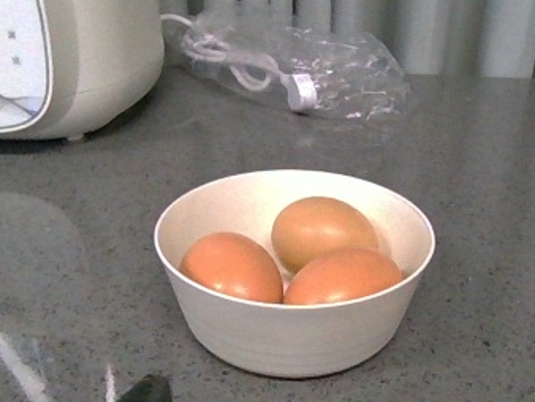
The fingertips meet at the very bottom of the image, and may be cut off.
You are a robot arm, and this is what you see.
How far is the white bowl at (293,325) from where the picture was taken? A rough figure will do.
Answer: about 23 cm
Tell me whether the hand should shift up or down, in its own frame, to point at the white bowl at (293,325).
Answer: down
